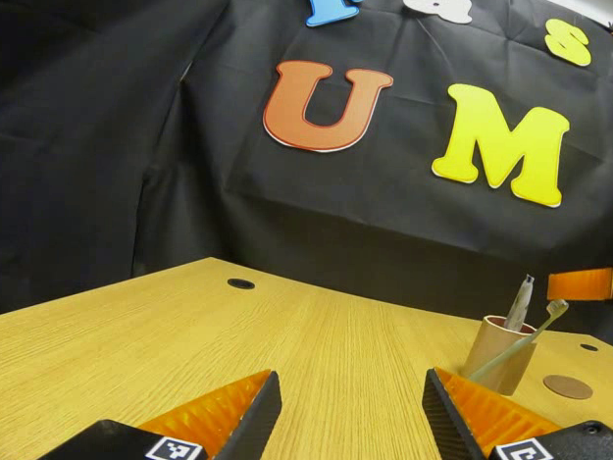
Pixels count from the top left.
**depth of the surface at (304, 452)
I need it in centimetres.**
17.3 centimetres

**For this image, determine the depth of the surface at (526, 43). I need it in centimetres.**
62.2 centimetres

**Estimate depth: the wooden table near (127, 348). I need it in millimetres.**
257 millimetres

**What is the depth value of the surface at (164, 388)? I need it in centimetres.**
21.4 centimetres

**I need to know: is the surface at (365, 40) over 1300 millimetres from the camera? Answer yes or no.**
no

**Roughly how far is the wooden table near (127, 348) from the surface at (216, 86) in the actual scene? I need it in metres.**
0.715 metres

